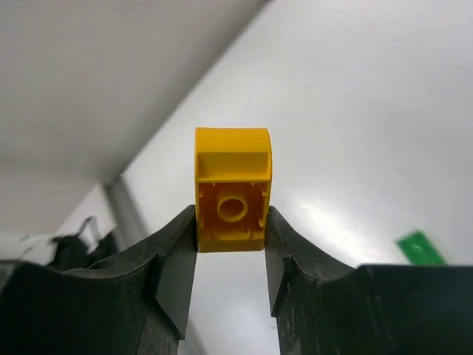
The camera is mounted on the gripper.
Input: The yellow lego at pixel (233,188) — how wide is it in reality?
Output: 0.032m
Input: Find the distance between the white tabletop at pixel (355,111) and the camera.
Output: 0.466m
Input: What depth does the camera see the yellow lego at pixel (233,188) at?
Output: 0.129m
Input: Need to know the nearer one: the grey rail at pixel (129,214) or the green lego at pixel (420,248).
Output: The green lego
